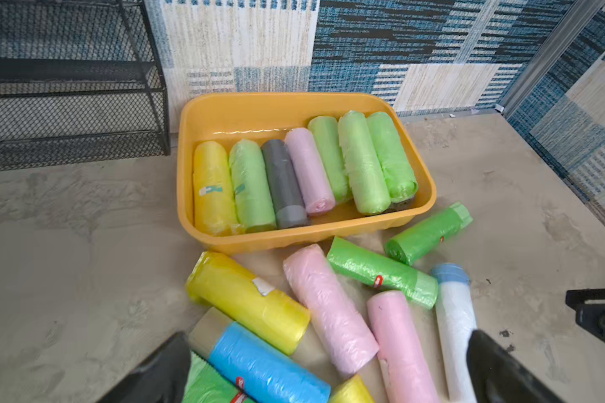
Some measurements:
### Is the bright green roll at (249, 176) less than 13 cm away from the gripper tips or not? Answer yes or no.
no

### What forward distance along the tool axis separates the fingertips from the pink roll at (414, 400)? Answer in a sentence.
Along the tool axis, the pink roll at (414, 400) sits beyond the tool tip by 0.095 m.

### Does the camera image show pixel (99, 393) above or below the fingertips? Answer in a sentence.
In the camera image, pixel (99, 393) is below the fingertips.

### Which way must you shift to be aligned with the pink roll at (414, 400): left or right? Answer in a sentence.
To bring the tool in line with the pink roll at (414, 400), nudge it right.

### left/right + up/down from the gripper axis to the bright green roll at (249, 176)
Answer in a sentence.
To center the bright green roll at (249, 176) on the tool axis, the gripper moves 0.109 m to the left and 0.078 m down.

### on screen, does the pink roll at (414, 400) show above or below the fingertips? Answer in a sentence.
In the 2D image, the pink roll at (414, 400) is below the fingertips.

